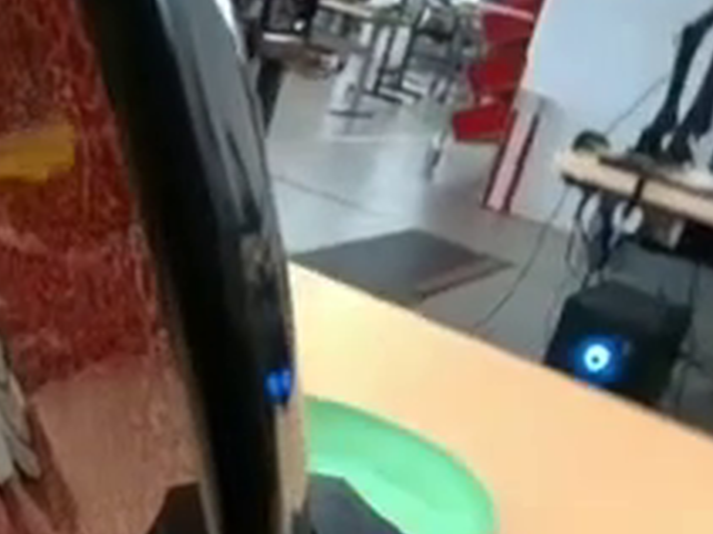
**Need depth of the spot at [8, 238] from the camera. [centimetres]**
The spot at [8, 238] sits about 11.9cm away.

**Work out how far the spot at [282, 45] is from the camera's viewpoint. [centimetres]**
355.9cm, roughly.

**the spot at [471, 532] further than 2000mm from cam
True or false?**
false

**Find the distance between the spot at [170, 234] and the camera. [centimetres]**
It's 7.6cm away.

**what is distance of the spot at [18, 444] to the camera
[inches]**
I'd say 5.0in.

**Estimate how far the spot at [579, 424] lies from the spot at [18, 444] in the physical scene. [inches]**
My estimate is 45.9in.

